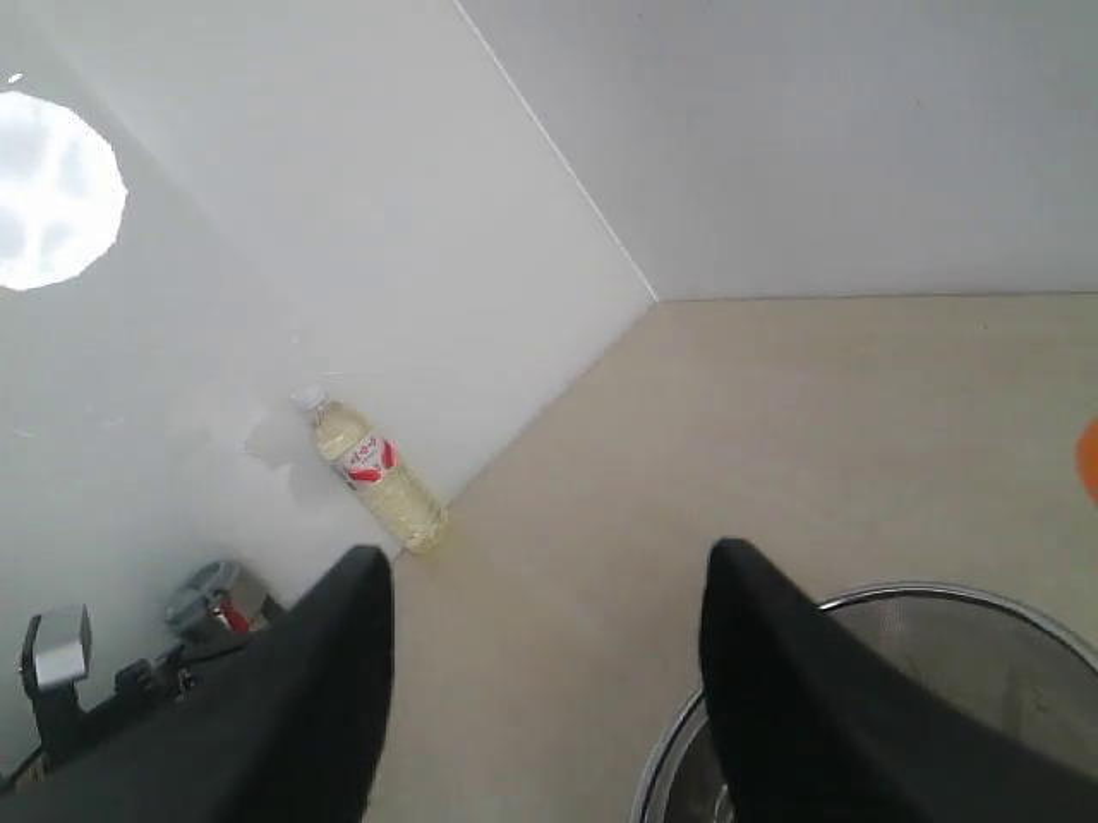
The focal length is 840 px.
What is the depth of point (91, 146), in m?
0.793
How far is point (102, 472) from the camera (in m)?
0.829
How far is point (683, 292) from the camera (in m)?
1.056
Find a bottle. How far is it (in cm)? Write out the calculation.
Location: (368, 462)
Edges: (304, 390), (437, 542)
Size in pixels = sqrt((437 - 304)**2 + (542 - 390)**2) = 202 px
Physical size ~ 22.6 cm
Depth = focal length * physical size / size in pixels = 840 * 22.6 / 202 = 94.0 cm
